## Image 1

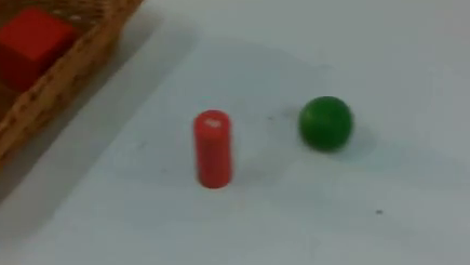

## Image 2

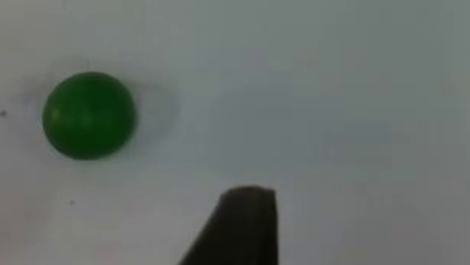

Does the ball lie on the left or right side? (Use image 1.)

Right

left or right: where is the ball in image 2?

Left

